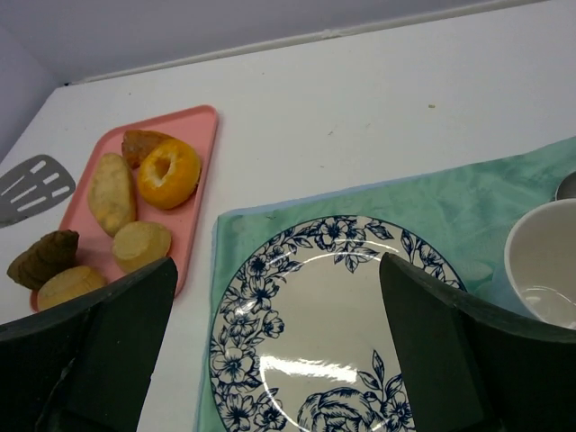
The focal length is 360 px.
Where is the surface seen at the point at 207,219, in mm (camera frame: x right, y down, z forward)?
(-97, 1, 418)

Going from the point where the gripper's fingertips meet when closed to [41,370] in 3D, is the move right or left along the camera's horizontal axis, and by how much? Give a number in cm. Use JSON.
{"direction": "left", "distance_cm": 4.5}

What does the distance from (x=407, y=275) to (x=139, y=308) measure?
0.283ft

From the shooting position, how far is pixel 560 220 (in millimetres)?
205

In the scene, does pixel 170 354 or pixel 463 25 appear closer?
pixel 170 354

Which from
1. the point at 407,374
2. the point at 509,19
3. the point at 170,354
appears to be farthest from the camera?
the point at 509,19

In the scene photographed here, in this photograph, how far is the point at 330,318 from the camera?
0.990ft

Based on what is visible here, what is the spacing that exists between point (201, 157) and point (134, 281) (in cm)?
38.1

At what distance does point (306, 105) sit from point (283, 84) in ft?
0.224

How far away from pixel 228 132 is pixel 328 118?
5.59 inches

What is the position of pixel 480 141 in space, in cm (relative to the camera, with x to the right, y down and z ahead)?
(19.1, -7.7, 35.4)

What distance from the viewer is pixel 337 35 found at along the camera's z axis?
539 mm

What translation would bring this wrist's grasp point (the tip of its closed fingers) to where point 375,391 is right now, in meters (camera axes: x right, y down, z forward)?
(0.069, 0.109, 0.111)

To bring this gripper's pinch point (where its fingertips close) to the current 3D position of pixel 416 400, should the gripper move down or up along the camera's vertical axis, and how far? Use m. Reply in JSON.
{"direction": "down", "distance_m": 0.035}

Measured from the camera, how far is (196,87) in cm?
58.0

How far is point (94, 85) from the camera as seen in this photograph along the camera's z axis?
2.338 feet

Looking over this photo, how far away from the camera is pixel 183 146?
443 millimetres

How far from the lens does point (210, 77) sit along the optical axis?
58.4 centimetres

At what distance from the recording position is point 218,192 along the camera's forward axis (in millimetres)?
436

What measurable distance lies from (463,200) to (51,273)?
0.441 meters

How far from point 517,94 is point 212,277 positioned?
368 millimetres

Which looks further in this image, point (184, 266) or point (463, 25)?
point (463, 25)

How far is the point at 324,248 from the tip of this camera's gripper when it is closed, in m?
0.189

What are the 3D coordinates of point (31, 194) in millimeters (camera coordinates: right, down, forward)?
(-421, -38, 572)

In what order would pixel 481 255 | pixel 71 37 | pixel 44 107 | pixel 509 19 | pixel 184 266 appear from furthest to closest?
pixel 44 107
pixel 71 37
pixel 509 19
pixel 184 266
pixel 481 255

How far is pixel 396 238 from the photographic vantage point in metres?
0.308
